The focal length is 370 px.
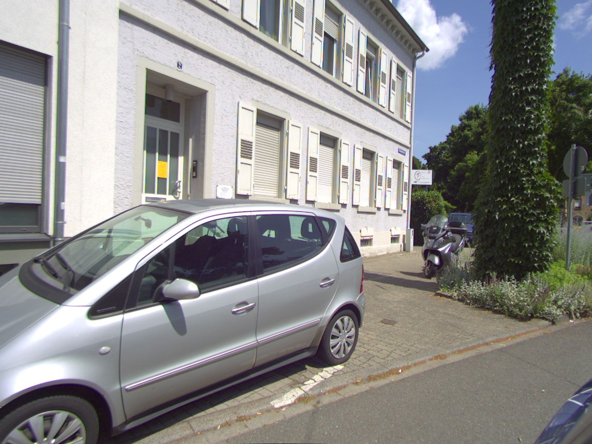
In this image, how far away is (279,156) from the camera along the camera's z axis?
8999 millimetres

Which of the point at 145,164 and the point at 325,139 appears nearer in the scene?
the point at 145,164

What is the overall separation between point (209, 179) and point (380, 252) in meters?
8.11

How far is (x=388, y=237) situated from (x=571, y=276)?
763cm

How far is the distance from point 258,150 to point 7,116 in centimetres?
475

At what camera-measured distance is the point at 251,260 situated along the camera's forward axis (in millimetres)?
4536

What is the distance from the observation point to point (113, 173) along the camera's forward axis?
5.55 m

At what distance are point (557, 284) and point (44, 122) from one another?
8244 millimetres

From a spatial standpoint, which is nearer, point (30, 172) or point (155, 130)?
point (30, 172)

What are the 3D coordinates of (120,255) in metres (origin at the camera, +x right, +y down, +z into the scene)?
(-1.22, 0.22, 2.51)

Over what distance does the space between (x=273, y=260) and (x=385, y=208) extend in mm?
10296

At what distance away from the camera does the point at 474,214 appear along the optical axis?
7.22 m

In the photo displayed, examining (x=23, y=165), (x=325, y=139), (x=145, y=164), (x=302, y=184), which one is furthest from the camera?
(x=325, y=139)

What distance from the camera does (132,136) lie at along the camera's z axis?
5808 mm

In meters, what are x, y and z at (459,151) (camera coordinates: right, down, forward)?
(20.44, -8.47, 46.54)

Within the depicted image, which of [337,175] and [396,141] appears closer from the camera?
[337,175]

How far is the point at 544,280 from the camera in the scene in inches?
235

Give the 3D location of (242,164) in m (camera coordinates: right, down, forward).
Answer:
(-1.14, -1.16, 7.70)

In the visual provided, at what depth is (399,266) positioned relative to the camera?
34.4 feet

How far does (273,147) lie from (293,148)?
1.81 ft

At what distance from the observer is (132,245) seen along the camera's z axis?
2.67 m

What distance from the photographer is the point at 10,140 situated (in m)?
4.66

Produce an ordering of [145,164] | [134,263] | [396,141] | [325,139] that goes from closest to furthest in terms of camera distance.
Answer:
[134,263] → [145,164] → [325,139] → [396,141]
